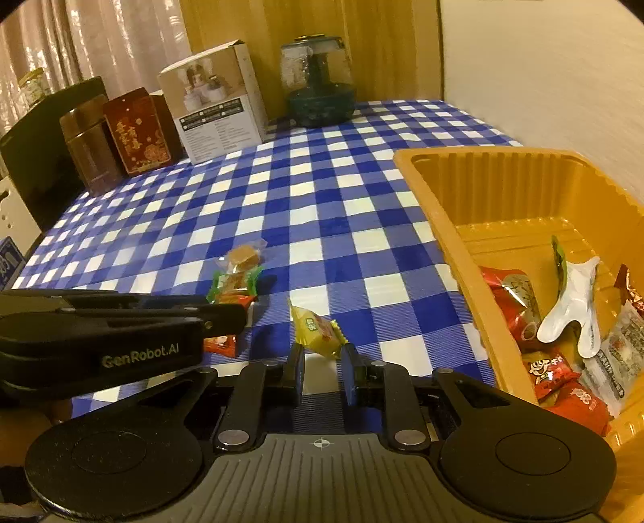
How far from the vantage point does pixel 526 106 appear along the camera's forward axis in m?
0.318

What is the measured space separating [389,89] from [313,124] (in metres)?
0.221

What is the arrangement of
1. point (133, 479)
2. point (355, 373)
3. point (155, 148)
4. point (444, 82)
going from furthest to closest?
point (444, 82) > point (155, 148) > point (355, 373) > point (133, 479)

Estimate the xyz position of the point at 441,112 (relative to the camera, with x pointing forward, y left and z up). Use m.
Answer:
(0.483, -0.233, 0.318)

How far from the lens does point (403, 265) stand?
224 millimetres

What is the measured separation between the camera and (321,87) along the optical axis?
430mm

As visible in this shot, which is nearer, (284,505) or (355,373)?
(284,505)

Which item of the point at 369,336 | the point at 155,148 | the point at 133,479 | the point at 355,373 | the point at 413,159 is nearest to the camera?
the point at 133,479

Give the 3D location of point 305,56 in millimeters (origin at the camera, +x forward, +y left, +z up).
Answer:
(386, 24, 354)

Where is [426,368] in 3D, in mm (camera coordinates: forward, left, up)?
(163, -61, -53)

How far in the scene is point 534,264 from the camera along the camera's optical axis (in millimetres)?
202

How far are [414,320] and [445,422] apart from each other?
0.401 ft

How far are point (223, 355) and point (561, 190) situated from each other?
336 mm

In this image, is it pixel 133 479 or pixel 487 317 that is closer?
pixel 133 479

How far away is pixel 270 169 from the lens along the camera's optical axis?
38.7 cm

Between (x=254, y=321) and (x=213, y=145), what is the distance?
0.379m

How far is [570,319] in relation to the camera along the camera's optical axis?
5.00 inches

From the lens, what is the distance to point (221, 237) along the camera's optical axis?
29.0cm

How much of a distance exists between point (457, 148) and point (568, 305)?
0.153 metres

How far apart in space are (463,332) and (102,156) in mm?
647

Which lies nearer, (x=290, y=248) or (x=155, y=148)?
(x=290, y=248)

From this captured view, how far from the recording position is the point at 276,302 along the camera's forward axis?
0.218 metres

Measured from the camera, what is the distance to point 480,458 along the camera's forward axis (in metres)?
0.046
